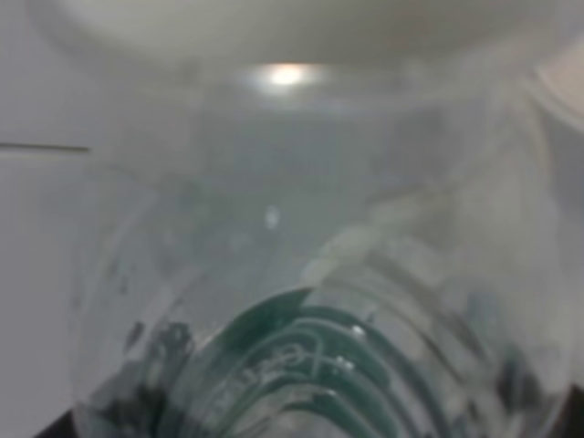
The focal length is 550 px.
In camera coordinates, the surface at (101, 223) has a depth of 262 mm.
The distance from the camera to the surface at (36, 193) comes out to 254 mm.
Along the camera's viewing axis, the surface at (426, 138) is 255 mm out.
The distance from the camera to the surface at (59, 118) is 259 mm.
The distance between the lens and the surface at (299, 142) is 261 mm.
The surface at (320, 191) is at a depth of 259 mm.
